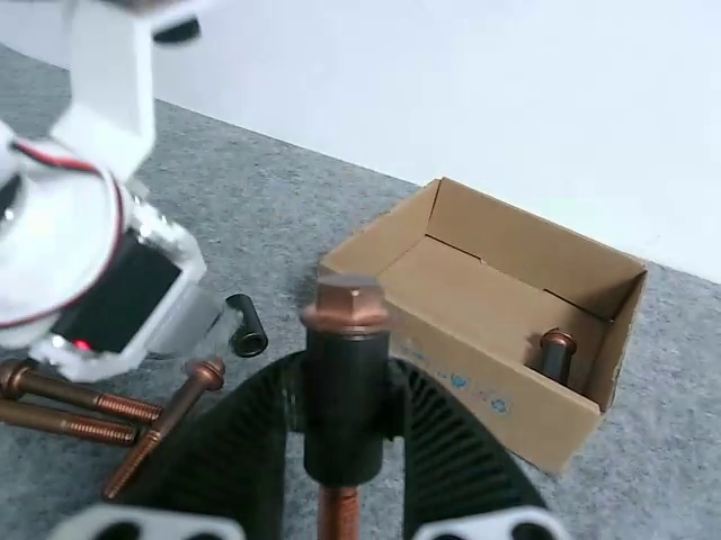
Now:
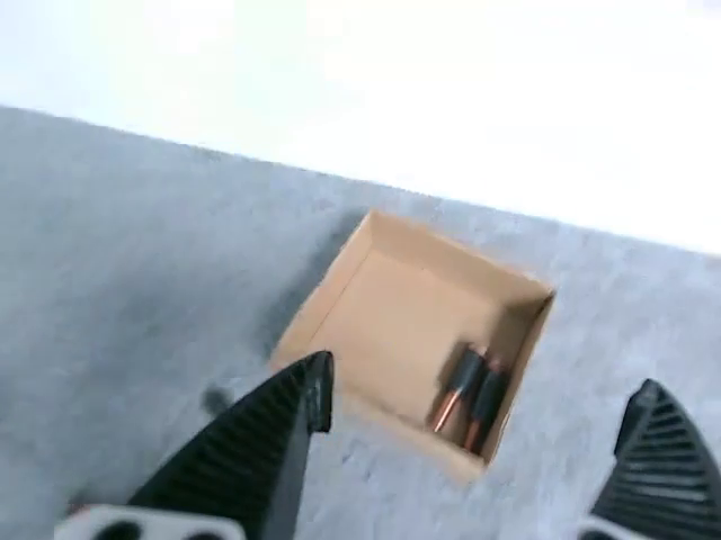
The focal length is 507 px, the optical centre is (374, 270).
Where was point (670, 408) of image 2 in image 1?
on the gripper
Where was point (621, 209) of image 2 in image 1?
[695, 249]
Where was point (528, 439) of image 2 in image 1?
[626, 435]
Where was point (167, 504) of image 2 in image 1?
on the gripper
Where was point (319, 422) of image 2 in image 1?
on the gripper
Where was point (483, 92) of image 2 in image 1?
[565, 86]
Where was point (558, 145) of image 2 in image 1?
[634, 157]
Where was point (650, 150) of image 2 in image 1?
out of view
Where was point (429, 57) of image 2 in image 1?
[517, 43]
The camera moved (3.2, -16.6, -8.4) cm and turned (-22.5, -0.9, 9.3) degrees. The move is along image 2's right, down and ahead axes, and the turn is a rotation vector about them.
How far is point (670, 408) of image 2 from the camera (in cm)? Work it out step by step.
Same point in image 1: it moves with the camera, so can't triangulate
Estimated depth ~ 10.1 cm
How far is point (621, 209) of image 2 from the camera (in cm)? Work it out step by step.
Same point in image 1: (695, 249)
Lens distortion: small
With the camera's turn undone = (695, 249) rotated by (22.5, 0.9, -9.3) degrees = (721, -29)
Parallax in y = -29 - 209 = -238 px
Pixels from centre = -29 - 270 = -299 px
Depth = (focal length * move down - pixels from centre * move ahead) / parallax = (507 * (-16.6) - (-299) * (-8.4)) / (-238) = (-8416.2 - 2511.6) / (-238) = -10927.8 / (-238) = 45.9 cm
